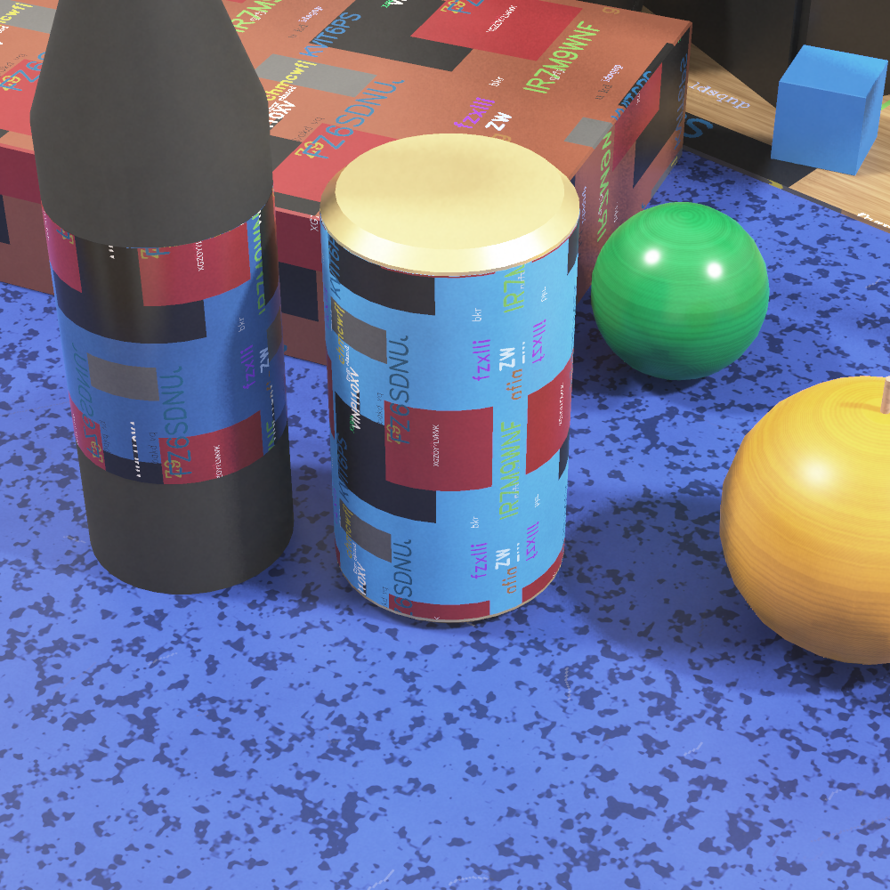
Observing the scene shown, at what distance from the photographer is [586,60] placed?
0.70 meters

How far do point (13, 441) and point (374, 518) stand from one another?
145 mm

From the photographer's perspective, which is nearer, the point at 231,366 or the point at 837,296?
the point at 231,366

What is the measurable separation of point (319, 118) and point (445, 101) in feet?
0.14

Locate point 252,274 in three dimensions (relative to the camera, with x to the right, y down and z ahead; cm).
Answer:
(-5.0, -4.4, 51.4)

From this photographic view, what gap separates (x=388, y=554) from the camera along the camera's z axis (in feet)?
1.77

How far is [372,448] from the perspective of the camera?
1.707 ft

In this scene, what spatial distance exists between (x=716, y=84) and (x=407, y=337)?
0.36 metres

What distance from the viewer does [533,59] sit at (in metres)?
0.70

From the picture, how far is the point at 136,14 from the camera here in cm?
46.9

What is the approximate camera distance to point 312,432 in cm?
62.4

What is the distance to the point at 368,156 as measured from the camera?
51.6cm

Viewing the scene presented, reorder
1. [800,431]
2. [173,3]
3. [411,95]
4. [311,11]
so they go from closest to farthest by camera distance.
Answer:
[173,3]
[800,431]
[411,95]
[311,11]

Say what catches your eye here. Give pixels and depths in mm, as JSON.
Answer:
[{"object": "can", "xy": [449, 372], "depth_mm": 497}, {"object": "block", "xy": [829, 109], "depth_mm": 736}]

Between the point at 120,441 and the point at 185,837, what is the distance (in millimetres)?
109

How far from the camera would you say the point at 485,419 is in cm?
50.8

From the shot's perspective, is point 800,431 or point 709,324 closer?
point 800,431

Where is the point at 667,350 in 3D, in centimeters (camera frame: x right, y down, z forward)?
(6.9, -2.9, 61.7)
